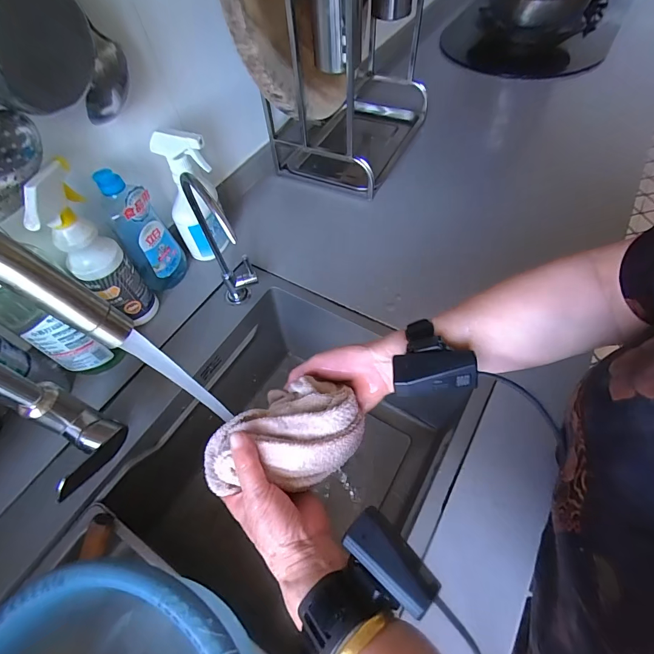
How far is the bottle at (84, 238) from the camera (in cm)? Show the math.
Edges: (38, 171), (141, 325)
Actual size ≈ 25.1 cm
Apparent size = sqrt((141 - 38)^2 + (325 - 171)^2) = 185 px
Focal length ≈ 370 px
Distance = focal length * actual size / apparent size = 370 * 25.1 / 185 = 50.2 cm
